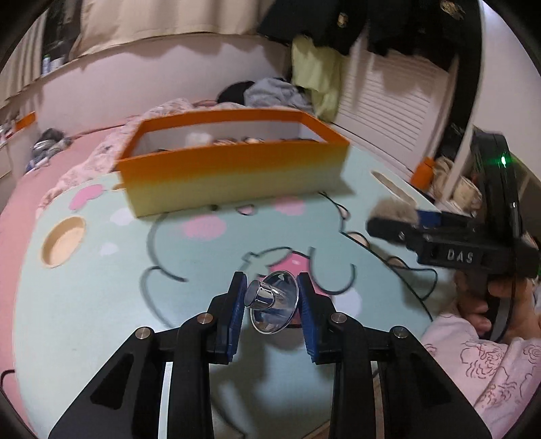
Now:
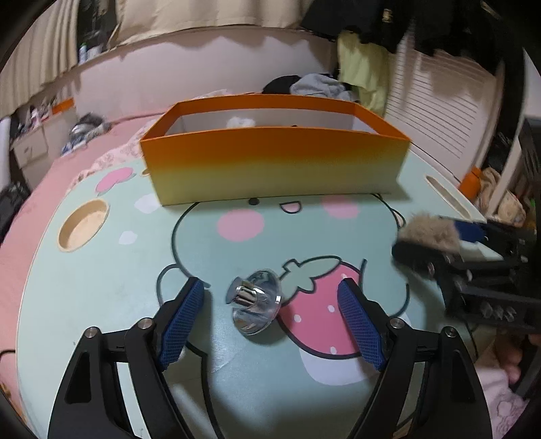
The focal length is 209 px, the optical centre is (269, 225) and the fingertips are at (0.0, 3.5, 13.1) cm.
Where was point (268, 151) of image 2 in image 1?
[226, 164]
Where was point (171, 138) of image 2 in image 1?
[145, 158]
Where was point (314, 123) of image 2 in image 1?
[265, 134]
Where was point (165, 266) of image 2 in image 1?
[144, 269]
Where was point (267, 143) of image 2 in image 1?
[224, 157]
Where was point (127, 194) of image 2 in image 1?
[102, 210]
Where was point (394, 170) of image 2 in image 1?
[336, 171]
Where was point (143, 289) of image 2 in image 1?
[129, 292]
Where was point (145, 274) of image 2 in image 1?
[129, 279]
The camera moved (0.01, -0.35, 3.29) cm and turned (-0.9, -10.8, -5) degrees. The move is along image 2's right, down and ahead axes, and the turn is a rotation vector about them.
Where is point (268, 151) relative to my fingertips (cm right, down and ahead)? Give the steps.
Match in image 1: (226, 164)
Lens distortion: too large to triangulate
Estimated depth: about 15.3 cm
Right of the camera: about 0.0 cm
Down from the camera: about -5.7 cm
From the fingertips = (right, down, depth) - fingertips = (0.0, -5.7, 15.3) - (0.0, 3.5, 13.1) = (0.0, -9.2, 2.2) cm
Would closing now pinch that exact spot? no
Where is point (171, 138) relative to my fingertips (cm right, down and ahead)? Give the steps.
Match in image 1: (145, 158)
Lens distortion: too large to triangulate
Estimated depth: about 13.2 cm
Right of the camera: about -7.3 cm
Down from the camera: about -6.5 cm
From the fingertips = (right, down, depth) - fingertips = (-7.3, -6.5, 13.2) - (0.0, 3.5, 13.1) = (-7.3, -10.0, 0.1) cm
Would closing now pinch that exact spot? no
